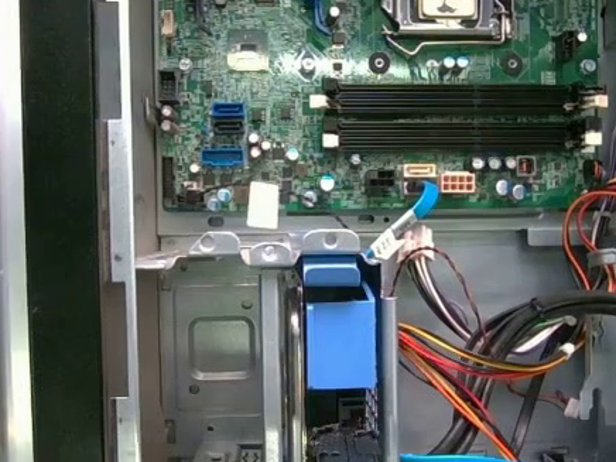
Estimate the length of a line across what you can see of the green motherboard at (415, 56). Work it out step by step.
Physical span ≈ 24.4 cm
Opposite edges: (157, 56), (596, 56)
Apparent span = 596 - 157 = 439 px
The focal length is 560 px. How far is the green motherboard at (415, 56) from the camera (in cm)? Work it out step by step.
Depth = focal length * physical span / apparent span = 560 * 24.4 / 439 = 31.1 cm
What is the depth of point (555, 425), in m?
0.33
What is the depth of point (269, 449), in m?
0.17
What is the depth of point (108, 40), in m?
0.15
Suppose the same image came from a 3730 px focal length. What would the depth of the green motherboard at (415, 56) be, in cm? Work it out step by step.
Depth = focal length * physical span / apparent span = 3730 * 24.4 / 439 = 207.3 cm
